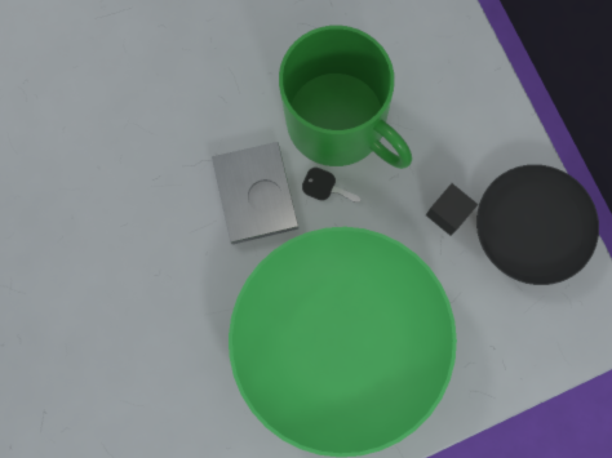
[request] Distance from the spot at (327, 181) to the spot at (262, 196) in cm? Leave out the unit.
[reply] 6
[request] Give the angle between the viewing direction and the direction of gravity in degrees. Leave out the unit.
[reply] 11
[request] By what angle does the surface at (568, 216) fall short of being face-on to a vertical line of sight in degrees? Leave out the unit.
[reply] 0
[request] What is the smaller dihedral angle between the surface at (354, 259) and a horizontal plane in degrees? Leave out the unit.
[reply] 38
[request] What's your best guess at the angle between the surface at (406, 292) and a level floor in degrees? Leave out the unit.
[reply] 37
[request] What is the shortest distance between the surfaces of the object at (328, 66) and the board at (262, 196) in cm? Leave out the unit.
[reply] 1
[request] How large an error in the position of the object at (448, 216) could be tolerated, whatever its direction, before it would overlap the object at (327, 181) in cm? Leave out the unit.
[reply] 6
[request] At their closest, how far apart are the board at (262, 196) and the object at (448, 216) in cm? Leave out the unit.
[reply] 11
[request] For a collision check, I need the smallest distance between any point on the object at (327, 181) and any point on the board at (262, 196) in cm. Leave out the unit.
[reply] 1
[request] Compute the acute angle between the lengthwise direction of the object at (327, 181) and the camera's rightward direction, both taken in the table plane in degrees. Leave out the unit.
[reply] 23
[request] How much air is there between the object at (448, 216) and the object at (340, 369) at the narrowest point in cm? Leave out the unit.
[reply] 4
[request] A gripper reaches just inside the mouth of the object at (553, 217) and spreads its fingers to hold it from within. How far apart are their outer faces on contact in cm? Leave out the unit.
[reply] 10
